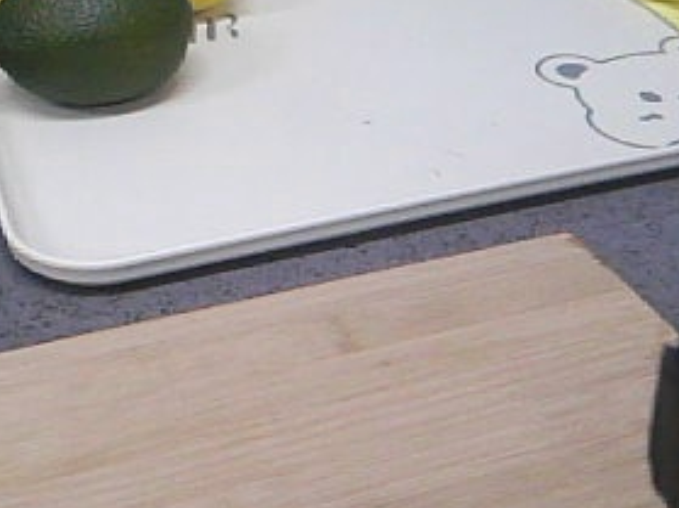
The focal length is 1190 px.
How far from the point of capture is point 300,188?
0.454 m

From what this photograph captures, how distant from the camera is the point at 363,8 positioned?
60.1 cm

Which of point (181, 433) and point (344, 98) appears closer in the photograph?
point (181, 433)

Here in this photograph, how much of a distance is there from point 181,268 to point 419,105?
154 millimetres

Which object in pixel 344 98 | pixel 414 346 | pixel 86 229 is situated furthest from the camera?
pixel 344 98

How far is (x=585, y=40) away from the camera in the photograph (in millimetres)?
578

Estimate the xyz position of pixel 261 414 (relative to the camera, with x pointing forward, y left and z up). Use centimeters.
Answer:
(33.5, 2.2, -4.4)

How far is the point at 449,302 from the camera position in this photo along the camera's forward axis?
1.247 feet

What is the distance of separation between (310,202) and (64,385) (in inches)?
5.42

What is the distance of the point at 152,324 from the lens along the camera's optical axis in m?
0.363

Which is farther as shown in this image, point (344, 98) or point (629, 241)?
point (344, 98)

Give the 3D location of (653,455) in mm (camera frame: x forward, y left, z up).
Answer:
(113, -28, -18)

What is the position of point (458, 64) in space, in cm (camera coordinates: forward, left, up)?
(55.2, -5.6, 8.8)

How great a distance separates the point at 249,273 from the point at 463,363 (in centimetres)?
9.2

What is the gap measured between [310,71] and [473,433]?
248 mm

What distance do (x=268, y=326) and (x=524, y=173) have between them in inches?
5.97

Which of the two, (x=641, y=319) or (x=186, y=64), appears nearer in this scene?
(x=641, y=319)

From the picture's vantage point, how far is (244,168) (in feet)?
1.528

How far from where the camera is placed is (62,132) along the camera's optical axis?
48.2cm

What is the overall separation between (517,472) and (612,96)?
254 millimetres

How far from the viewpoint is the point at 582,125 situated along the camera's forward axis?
0.506 metres

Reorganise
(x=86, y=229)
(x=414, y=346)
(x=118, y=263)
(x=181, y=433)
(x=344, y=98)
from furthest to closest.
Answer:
(x=344, y=98) > (x=86, y=229) > (x=118, y=263) > (x=414, y=346) > (x=181, y=433)

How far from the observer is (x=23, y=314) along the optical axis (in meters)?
0.389
